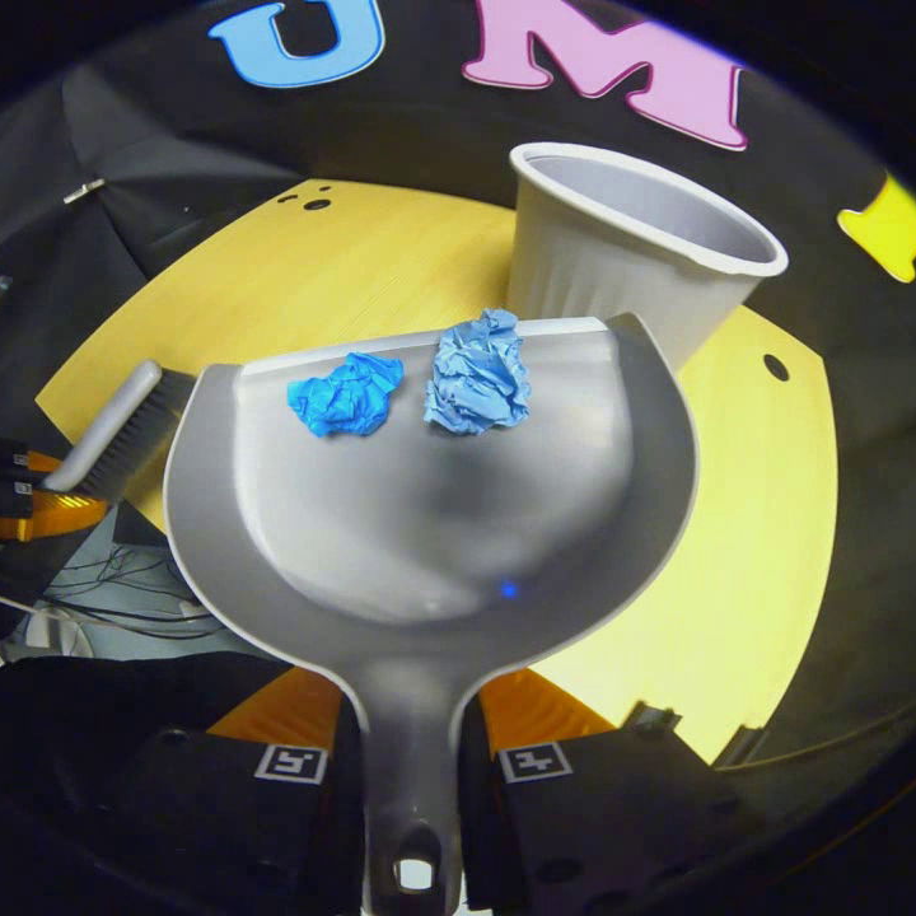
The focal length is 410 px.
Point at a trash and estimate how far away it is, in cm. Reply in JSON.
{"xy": [481, 377], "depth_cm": 15.9}
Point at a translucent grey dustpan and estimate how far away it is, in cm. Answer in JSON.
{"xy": [414, 555], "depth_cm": 15.3}
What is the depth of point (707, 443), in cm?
32.8
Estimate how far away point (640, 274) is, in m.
0.18
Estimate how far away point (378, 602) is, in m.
0.15
